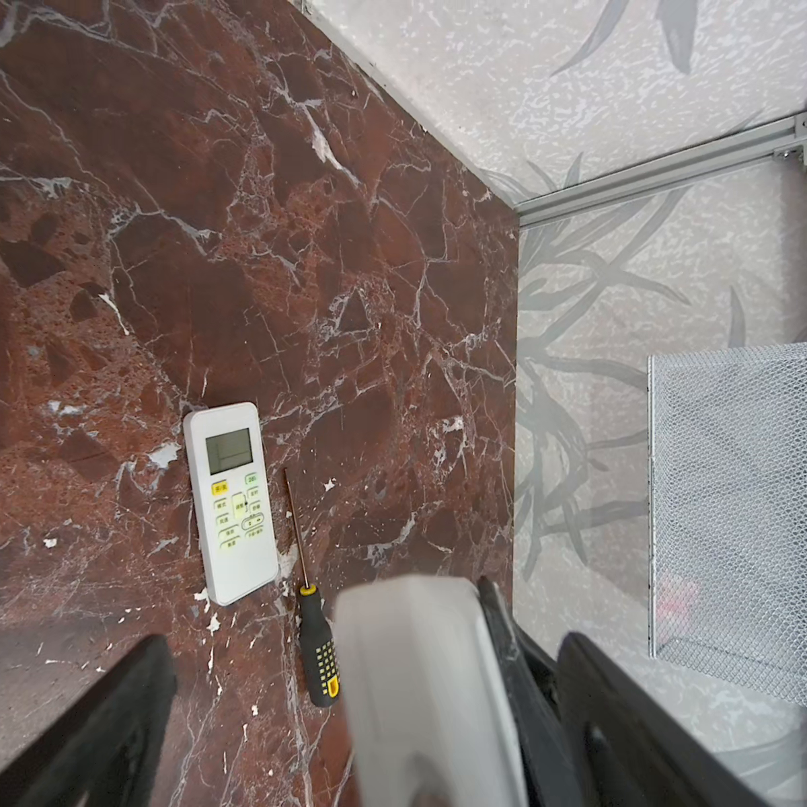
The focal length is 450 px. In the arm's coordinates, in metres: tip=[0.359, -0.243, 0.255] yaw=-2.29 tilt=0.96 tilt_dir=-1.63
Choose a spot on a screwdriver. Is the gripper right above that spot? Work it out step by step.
Screwdriver: at (315, 649)
Spot straight below the gripper: (360, 664)
Gap right in the picture ≈ 0.198 m (as if seen from straight overhead; perspective puts the point's pixel left of the landing spot)
Gap up in the picture ≈ -0.126 m (as if seen from straight overhead; perspective puts the point's pixel above the landing spot)
Picture right, in the arm's axes = (cos(yaw), sin(yaw)) = (cos(-2.29), sin(-2.29)) = (-0.659, -0.752)
Picture up, in the arm's axes = (-sin(yaw), cos(yaw)) = (0.752, -0.659)
Move = gap right · picture right + gap up · picture up = 0.198 · (-0.659, -0.752) + (-0.126) · (0.752, -0.659) = (-0.225, -0.066) m
Goal = tip + move = (0.359, -0.243) + (-0.225, -0.066) = (0.134, -0.309) m
Length of the move = √((-0.225)² + (-0.066)²) = 0.234 m
Lined up (within 0.02 m)? 0.234 ≥ 0.02, so no
